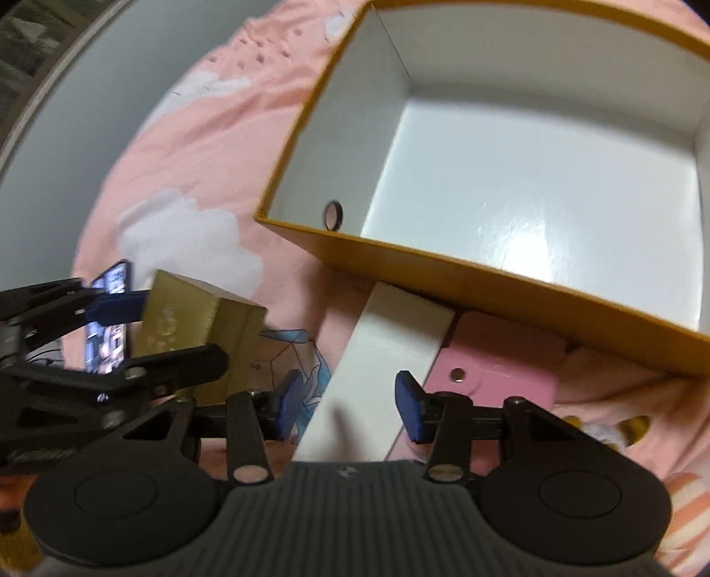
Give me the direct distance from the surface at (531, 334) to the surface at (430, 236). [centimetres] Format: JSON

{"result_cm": 10.5}

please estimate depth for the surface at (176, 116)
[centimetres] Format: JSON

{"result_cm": 30.5}

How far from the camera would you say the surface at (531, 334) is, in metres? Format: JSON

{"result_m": 0.174}

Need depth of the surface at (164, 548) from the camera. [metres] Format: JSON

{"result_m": 0.034}

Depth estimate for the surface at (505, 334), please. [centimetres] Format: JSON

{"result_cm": 18.1}

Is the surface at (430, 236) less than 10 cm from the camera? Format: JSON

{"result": false}

